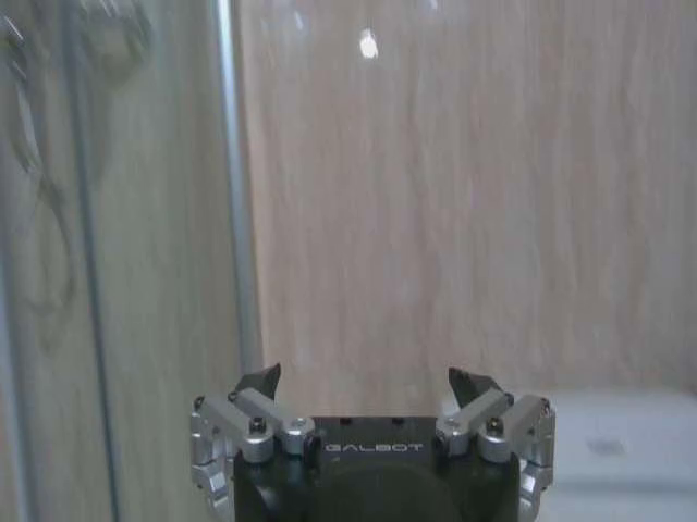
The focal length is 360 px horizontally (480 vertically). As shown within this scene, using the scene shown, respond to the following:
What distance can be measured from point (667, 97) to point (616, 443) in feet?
1.59

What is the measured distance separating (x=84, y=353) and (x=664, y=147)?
122.5cm

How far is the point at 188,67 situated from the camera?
0.70 metres

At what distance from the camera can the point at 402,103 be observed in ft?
2.27

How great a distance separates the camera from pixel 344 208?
0.72m

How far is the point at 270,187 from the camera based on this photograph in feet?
2.44

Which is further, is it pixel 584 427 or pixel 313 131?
pixel 313 131

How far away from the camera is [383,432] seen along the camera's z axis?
136 millimetres

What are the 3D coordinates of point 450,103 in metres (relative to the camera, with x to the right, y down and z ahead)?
(0.191, -0.237, 0.681)

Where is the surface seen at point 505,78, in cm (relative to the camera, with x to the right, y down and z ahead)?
(29.1, -26.6, 66.3)

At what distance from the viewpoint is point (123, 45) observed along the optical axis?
72.4cm

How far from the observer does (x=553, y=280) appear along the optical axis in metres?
0.69

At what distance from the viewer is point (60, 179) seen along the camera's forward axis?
2.519 ft

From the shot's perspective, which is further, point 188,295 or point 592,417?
point 188,295

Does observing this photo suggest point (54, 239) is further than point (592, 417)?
Yes

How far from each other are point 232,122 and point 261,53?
0.13 m

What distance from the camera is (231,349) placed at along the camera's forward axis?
0.74 m

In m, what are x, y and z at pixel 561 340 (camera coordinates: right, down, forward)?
(0.414, 0.107, 0.696)

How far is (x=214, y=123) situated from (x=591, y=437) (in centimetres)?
77.0

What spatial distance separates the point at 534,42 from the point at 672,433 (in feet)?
1.69

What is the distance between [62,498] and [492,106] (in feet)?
3.74
